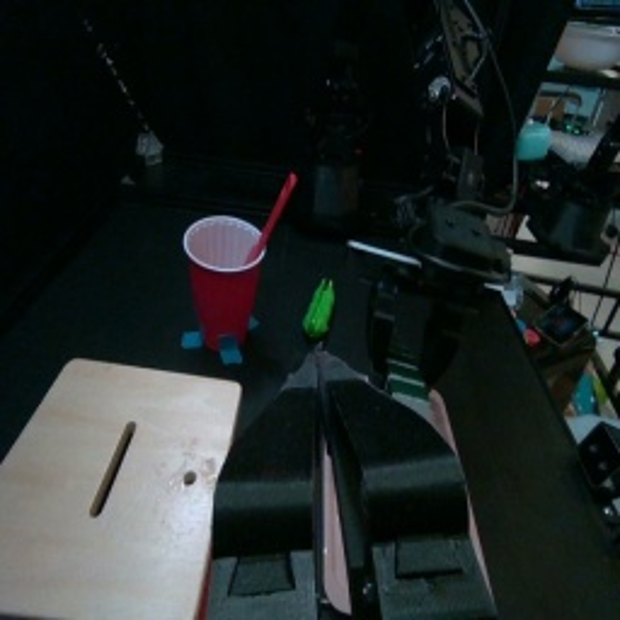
- What's the distance to the spot at 521,110 from the camera position? Tell me briefly.
- Depth: 833 millimetres.
